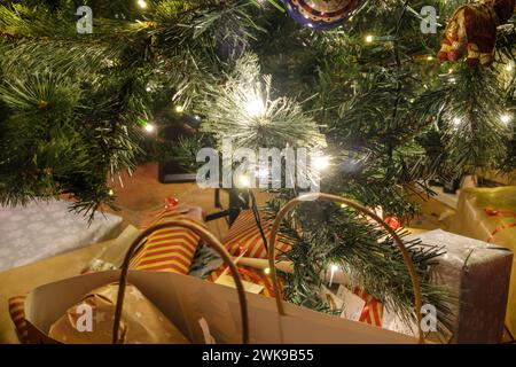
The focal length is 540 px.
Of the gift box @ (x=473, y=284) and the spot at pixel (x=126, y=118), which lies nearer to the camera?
The spot at pixel (x=126, y=118)
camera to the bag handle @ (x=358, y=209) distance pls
Roughly 412 mm
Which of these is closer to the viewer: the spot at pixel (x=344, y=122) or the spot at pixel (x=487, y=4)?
The spot at pixel (x=487, y=4)
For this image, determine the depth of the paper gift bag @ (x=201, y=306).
Roughly 469 mm
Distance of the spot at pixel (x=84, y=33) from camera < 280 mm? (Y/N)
N
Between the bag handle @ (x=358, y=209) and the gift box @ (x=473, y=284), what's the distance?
Roughly 305 mm
